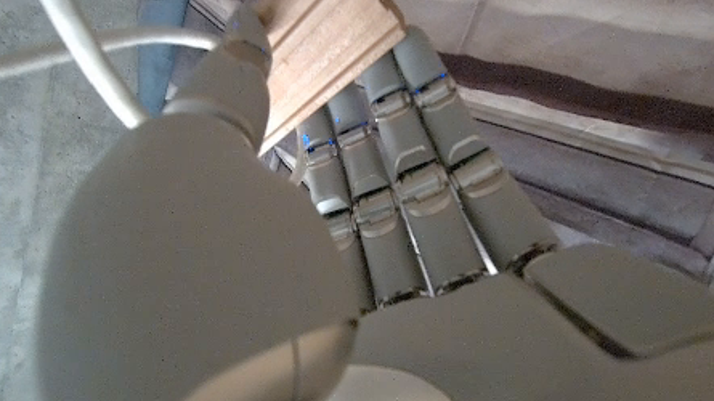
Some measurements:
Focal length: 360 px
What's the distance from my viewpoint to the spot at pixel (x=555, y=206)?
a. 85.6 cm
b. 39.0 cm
b
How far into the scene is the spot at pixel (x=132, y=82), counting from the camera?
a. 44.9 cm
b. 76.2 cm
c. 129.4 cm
b
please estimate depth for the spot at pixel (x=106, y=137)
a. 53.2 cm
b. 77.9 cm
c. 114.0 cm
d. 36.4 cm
b
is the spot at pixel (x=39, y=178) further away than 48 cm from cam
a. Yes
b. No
a
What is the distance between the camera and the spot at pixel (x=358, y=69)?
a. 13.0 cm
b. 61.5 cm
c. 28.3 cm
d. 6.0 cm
a
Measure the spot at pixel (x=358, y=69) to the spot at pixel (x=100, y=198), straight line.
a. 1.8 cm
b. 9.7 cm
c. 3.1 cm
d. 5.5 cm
b
